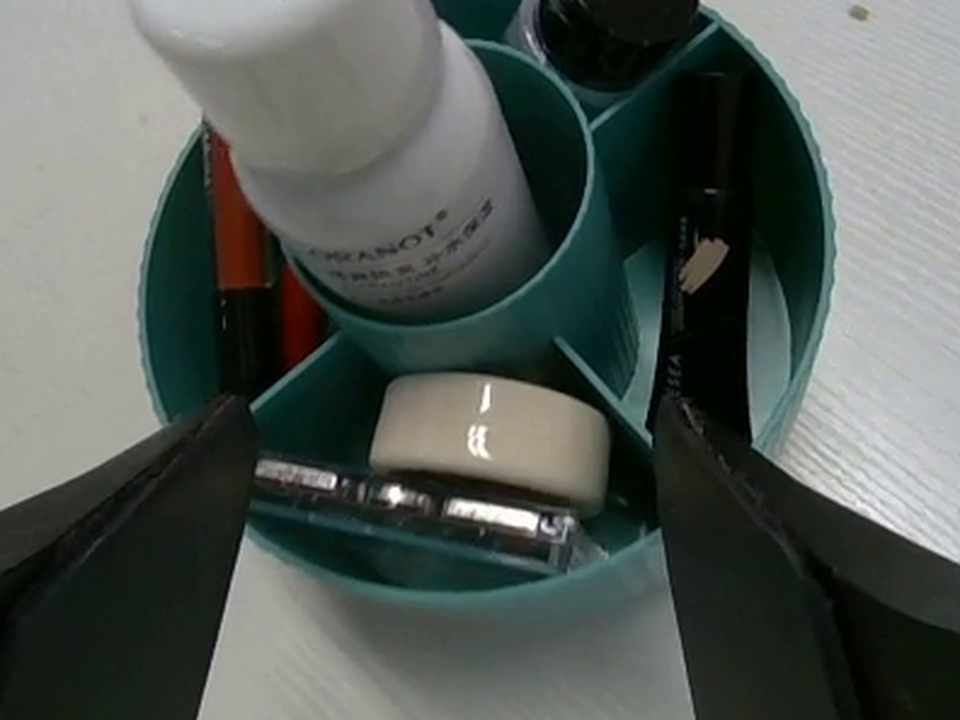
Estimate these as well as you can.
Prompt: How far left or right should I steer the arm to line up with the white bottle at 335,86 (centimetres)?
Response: To line the gripper up with the white bottle at 335,86, it needs to move 1.4 cm to the left.

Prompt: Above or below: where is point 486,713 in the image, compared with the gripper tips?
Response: Point 486,713 appears below the gripper tips in the image.

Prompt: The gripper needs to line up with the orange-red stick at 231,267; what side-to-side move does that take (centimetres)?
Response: In the left-right direction, the orange-red stick at 231,267 is displaced from the claw by 5.3 cm to the left.

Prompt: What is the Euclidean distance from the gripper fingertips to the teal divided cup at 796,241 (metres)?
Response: From the fingertips, the distance to the teal divided cup at 796,241 comes to 0.103 m.

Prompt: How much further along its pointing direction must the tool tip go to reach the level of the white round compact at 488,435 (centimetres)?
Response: The gripper's remaining advance to be level with the white round compact at 488,435 is 1.3 cm.

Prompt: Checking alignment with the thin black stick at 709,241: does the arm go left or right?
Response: Measured against the claw, the thin black stick at 709,241 lies right.

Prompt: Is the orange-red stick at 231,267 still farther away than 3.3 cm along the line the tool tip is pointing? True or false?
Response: true

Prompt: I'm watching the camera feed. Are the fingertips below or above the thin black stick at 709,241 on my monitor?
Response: In the picture, the fingertips are below the thin black stick at 709,241.

